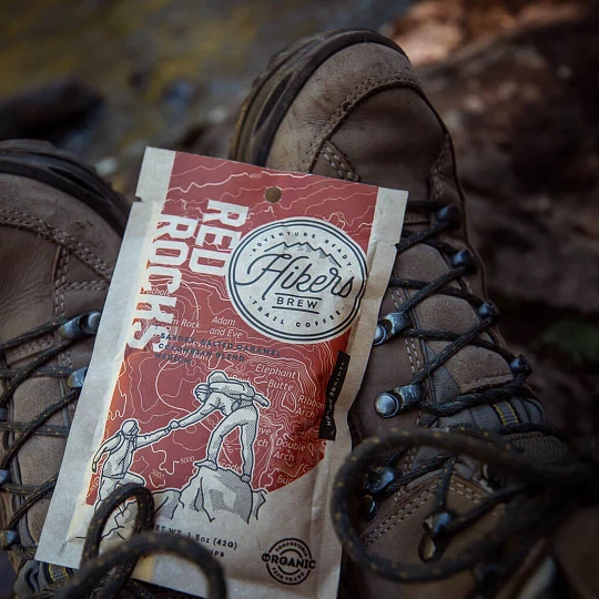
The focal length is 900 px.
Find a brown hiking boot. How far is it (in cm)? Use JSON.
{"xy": [422, 355], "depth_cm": 32.9}
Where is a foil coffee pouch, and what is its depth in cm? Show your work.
Position in the image: (230, 375)
Opposite edges: (190, 591), (270, 172)
Span in pixels = sqrt((270 - 190)^2 + (591 - 172)^2) = 427 px
Actual span ≈ 14.9 cm
Depth = focal length * actual span / span in pixels = 900 * 14.9 / 427 = 31.4 cm
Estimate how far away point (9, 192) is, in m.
0.345
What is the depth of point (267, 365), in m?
0.312
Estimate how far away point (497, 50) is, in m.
0.483
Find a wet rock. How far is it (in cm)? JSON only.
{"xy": [27, 118], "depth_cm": 57.5}
